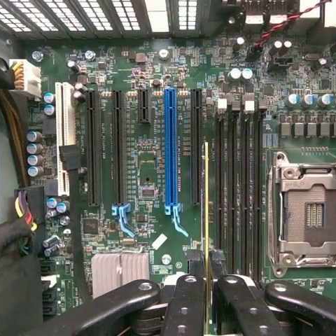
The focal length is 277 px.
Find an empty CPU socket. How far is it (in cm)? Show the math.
Location: (314, 213)
Opposite edges: (314, 163), (314, 267)
Size in the image = 267 - 163 = 104 px
Actual size: about 8.4 cm
Depth = focal length * actual size / size in the image = 277 * 8.4 / 104 = 22.4 cm
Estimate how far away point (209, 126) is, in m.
0.22
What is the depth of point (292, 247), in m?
0.22
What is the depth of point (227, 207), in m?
0.22
